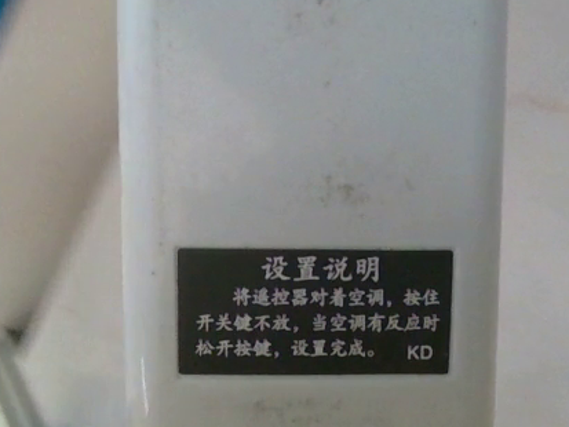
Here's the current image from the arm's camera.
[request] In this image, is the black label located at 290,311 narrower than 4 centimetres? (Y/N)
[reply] Y
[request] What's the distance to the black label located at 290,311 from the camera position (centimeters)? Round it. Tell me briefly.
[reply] I'd say 7 centimetres.
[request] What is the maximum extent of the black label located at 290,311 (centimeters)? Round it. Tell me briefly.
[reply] Around 4 centimetres long.
